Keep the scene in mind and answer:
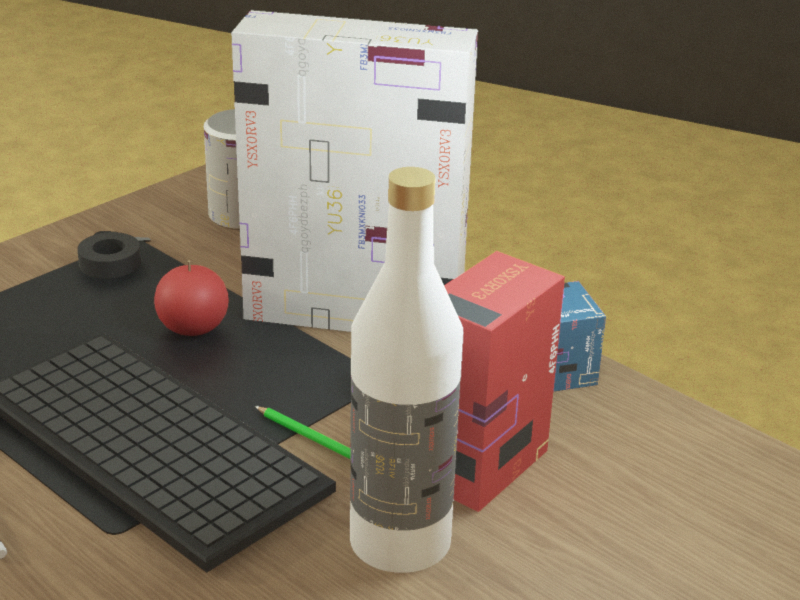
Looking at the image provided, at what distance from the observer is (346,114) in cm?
114.5

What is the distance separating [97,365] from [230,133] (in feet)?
1.03

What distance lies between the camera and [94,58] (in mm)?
4234

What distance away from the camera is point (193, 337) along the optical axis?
124.4 cm

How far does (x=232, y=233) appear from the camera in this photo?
1421mm

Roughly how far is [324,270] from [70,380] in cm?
24.5

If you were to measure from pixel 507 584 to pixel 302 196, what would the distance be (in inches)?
15.84

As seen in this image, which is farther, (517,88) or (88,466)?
(517,88)

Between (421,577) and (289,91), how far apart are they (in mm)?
426

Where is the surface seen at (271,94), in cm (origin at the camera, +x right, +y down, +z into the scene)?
(-10.9, -17.5, 114.8)

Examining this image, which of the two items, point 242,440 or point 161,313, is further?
point 161,313

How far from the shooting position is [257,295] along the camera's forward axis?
4.118ft

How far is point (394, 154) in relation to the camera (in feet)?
3.79

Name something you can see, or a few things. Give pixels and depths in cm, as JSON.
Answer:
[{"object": "bottle", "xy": [405, 394], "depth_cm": 90.3}, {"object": "box", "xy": [504, 372], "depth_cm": 99.7}]

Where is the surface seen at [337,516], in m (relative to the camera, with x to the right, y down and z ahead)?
(-0.048, 0.166, 1.036)

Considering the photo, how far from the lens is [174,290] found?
3.972 ft

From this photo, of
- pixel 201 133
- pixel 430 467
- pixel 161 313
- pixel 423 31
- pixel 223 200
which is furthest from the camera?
pixel 201 133

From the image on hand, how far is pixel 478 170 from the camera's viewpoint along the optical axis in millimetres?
3608
